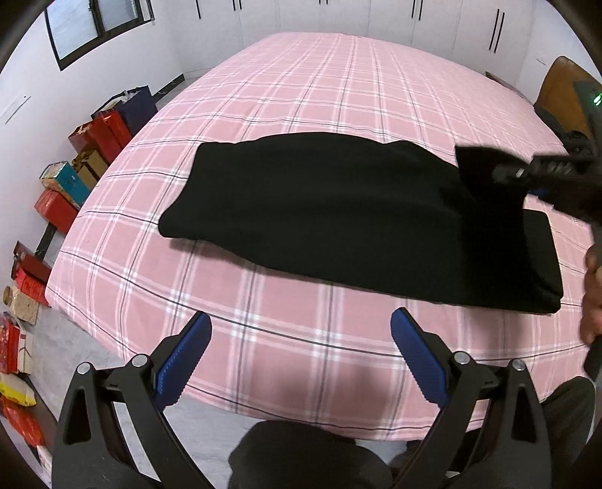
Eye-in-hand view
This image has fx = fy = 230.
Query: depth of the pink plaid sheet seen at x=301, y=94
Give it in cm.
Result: 43.1 cm.
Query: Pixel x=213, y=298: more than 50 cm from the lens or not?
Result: Nope.
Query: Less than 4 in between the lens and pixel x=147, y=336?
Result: Nope.
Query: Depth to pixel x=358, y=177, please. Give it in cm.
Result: 29.1 cm.
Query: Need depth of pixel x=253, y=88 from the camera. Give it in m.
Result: 0.458 m.
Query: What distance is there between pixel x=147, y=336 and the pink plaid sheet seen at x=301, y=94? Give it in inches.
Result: 20.6 in.
